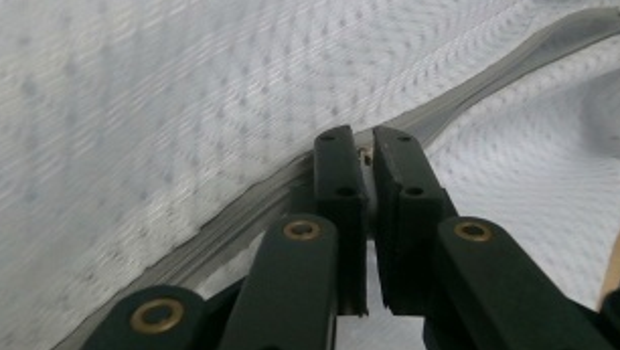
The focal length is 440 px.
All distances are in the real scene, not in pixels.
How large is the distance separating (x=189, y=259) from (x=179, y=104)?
3.4cm

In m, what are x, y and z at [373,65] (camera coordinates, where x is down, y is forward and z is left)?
(-0.034, 0.135, -0.020)

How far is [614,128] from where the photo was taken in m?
0.187

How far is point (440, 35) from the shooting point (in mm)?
160

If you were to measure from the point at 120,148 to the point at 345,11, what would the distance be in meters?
0.079

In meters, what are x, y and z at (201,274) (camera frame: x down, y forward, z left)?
(0.021, 0.094, 0.023)

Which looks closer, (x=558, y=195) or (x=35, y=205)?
(x=35, y=205)

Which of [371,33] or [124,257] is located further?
[371,33]

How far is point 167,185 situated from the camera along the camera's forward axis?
0.093 m

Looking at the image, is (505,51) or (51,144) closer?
(51,144)

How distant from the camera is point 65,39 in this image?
8.9cm

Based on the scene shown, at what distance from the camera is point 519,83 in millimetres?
162

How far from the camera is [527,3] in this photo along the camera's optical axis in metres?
0.190

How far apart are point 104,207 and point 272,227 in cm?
3.5

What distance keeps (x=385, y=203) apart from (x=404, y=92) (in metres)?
0.063

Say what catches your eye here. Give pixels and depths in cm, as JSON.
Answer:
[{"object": "grey tape", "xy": [513, 69], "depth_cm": 17.0}]

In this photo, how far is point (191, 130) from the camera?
98mm

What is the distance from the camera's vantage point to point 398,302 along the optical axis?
0.086 m
